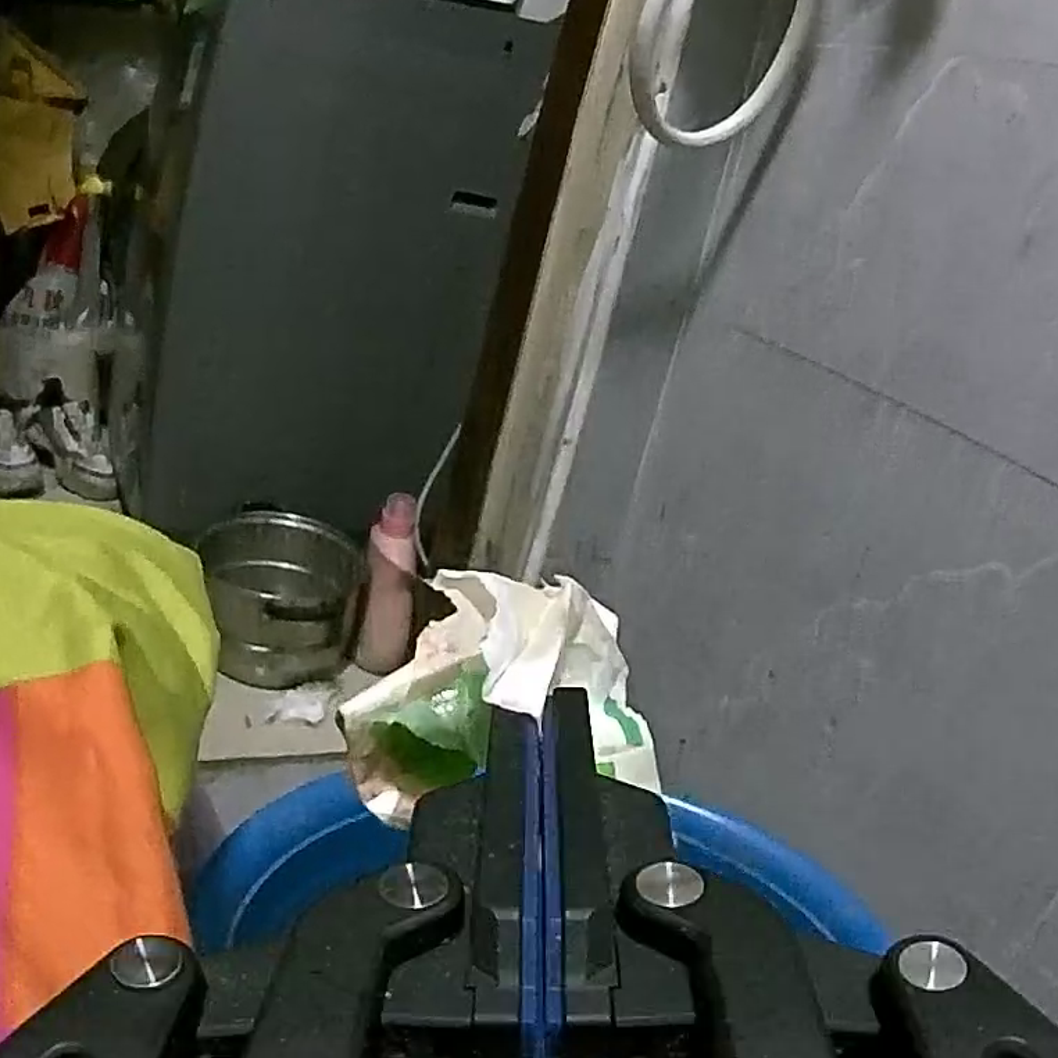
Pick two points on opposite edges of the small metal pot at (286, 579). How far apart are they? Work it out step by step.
Real size ≈ 22.7 cm
Edge pixels: (272, 509), (303, 682)
Size in pixels = √((303 - 272)² + (682 - 509)²) = 176 px
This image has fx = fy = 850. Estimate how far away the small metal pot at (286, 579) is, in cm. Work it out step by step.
Depth = focal length · real size / size in pixels = 850 · 22.7 / 176 = 109.6 cm
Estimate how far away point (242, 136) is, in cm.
93.0
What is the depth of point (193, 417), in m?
1.05
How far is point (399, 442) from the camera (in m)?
1.21
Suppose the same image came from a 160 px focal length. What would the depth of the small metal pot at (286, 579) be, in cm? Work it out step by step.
Depth = focal length · real size / size in pixels = 160 · 22.7 / 176 = 20.6 cm
